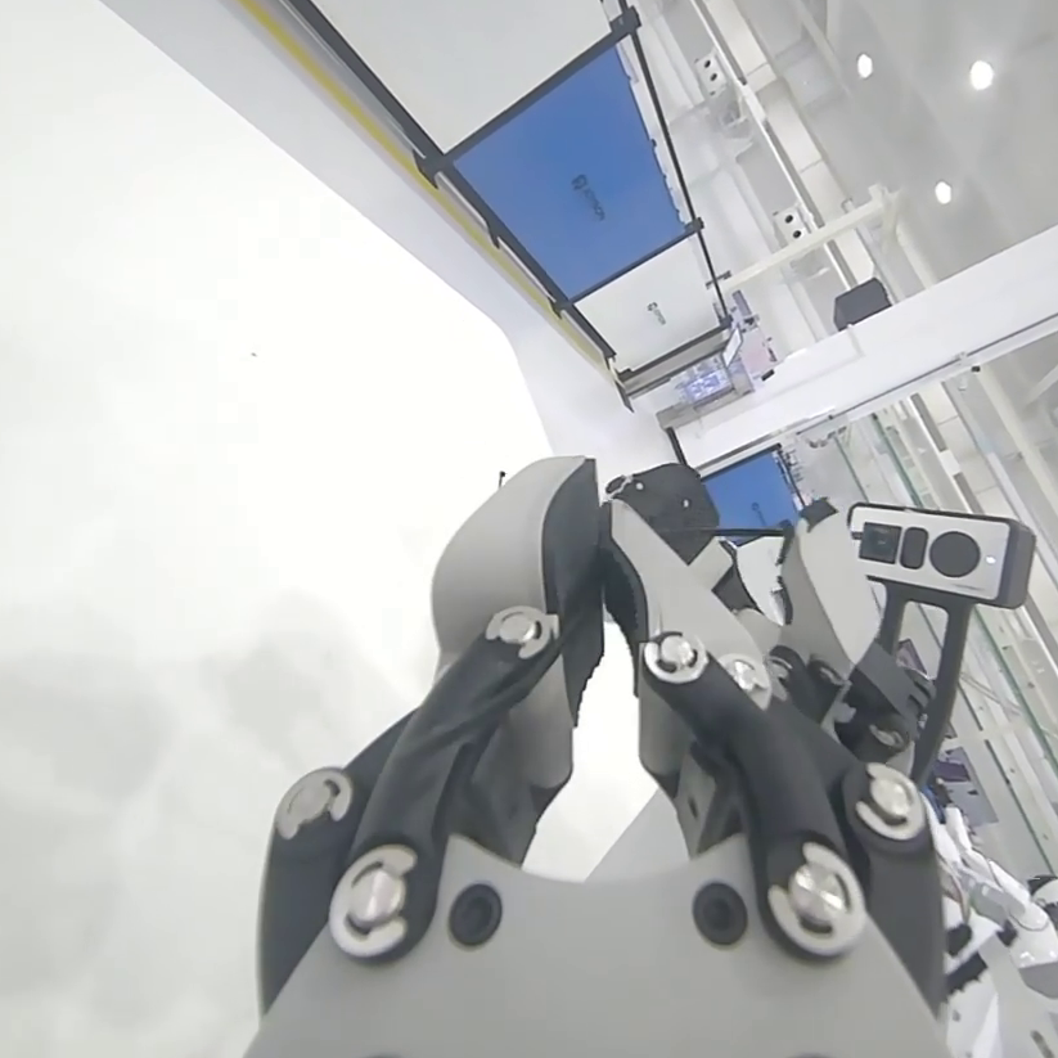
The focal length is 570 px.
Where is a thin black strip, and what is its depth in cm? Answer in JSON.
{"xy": [622, 27], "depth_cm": 171.0}
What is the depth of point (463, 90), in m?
1.720
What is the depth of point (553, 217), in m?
2.211
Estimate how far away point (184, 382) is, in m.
0.269
